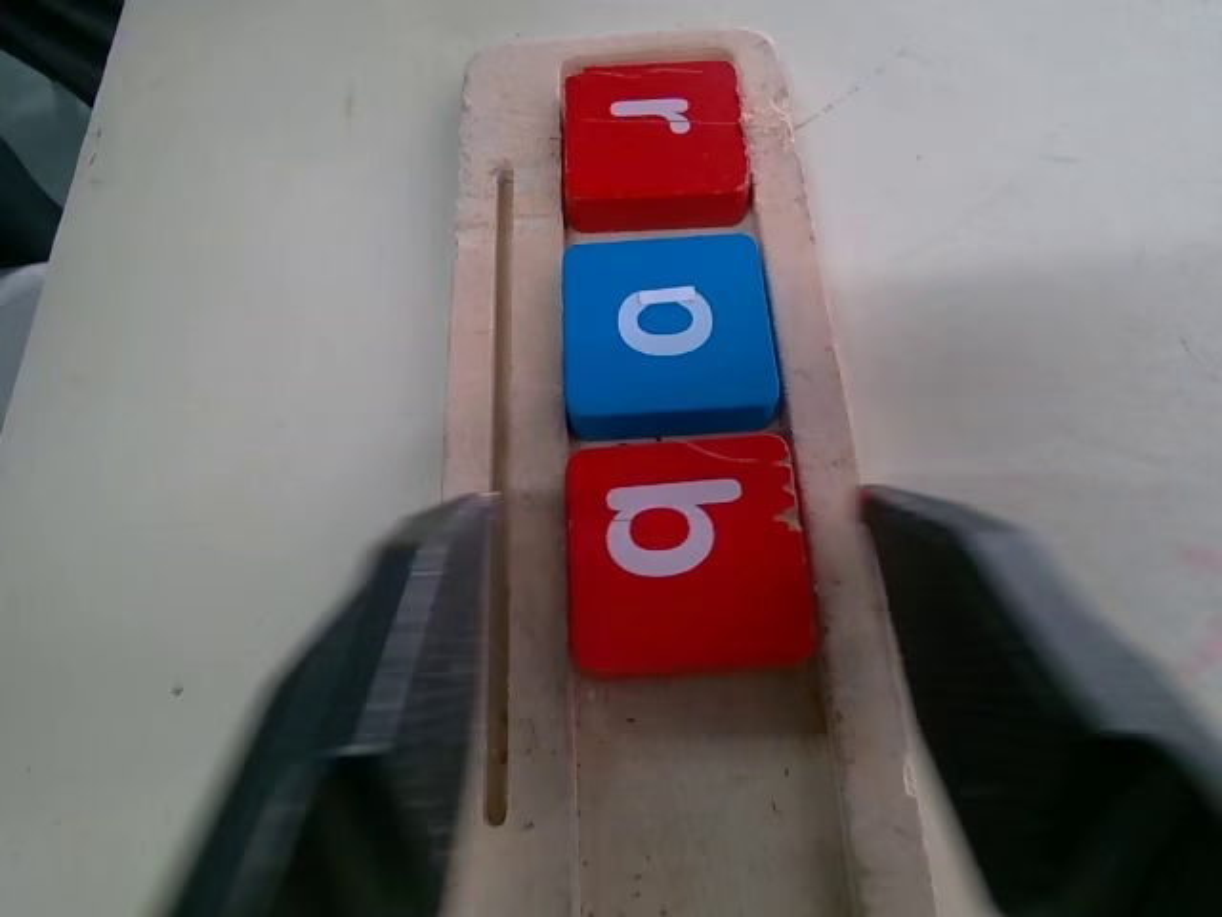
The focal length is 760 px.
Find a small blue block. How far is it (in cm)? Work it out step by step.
Position in the image: (669, 323)
Opposite edges: (564, 344), (769, 330)
Span in the image = √((769 - 564)² + (344 - 330)²) = 205 px
Physical span ≈ 3.1 cm
Distance = focal length · physical span / span in the image = 760 · 3.1 / 205 = 11.5 cm
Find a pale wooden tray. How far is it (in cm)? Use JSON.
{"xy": [745, 793], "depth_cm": 9.5}
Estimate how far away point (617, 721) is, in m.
0.10
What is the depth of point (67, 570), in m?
0.12
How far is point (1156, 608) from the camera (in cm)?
10.3
